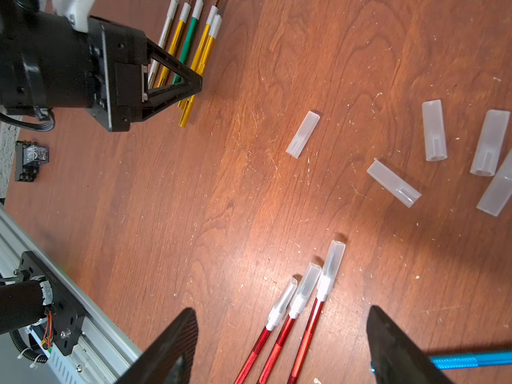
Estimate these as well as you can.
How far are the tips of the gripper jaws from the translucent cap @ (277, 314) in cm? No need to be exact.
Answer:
12 cm
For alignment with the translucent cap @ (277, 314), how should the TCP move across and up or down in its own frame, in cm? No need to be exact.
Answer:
1 cm to the left, 10 cm down
